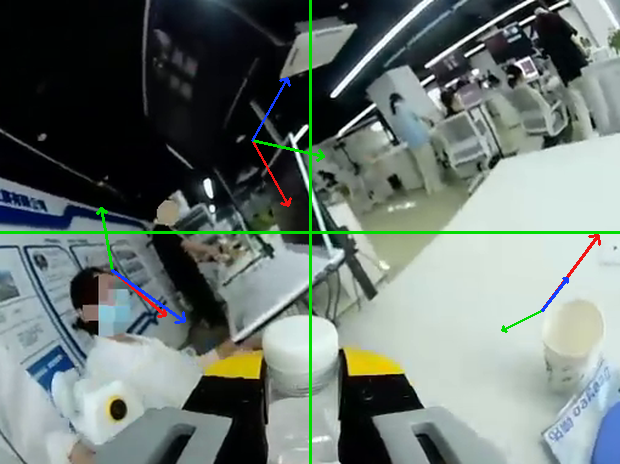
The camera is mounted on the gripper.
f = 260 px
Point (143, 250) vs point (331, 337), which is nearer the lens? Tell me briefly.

It's point (331, 337).

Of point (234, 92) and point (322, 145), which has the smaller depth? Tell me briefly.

Point (234, 92), it seems.

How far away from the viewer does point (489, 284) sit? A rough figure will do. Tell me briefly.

That's 0.4 metres.

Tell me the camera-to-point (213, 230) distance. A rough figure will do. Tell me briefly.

Estimated at 4.3 metres.

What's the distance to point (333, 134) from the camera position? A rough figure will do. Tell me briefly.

I'd estimate 5.0 metres.

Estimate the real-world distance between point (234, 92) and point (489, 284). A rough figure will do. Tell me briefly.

Looks like 0.6 metres.

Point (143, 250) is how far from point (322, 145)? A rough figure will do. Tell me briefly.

approx 4.1 metres

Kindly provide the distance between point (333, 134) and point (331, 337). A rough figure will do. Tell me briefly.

I'd say 5.4 metres.

